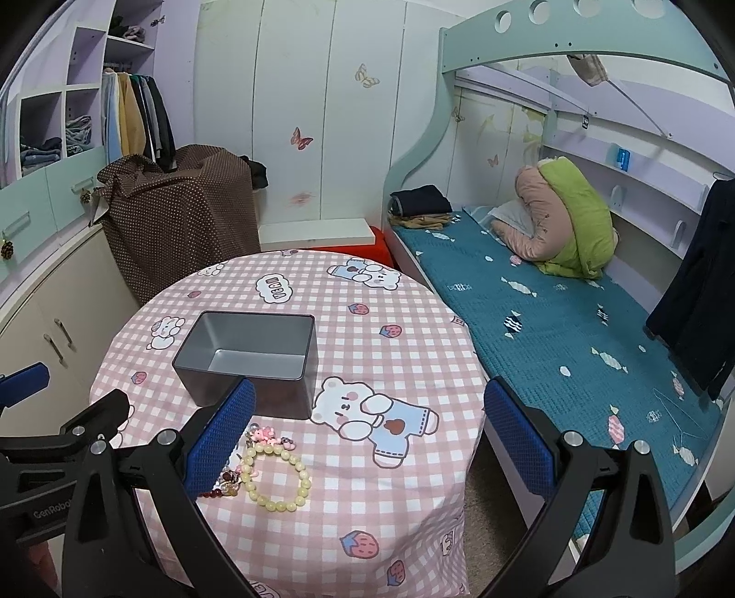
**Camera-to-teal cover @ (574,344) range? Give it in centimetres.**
78.1 cm

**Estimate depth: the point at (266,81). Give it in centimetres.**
111.1 cm

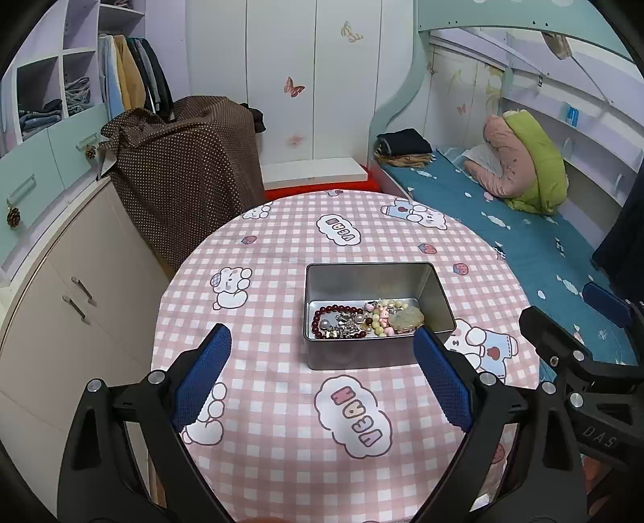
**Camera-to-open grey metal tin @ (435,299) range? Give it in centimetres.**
25.5 cm

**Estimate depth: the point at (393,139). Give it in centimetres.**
132.2 cm

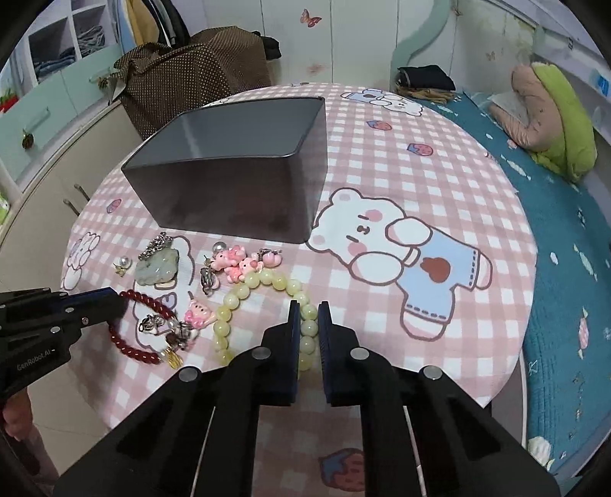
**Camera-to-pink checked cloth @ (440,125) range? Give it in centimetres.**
26.0 cm

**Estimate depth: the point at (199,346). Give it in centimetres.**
12.4 cm

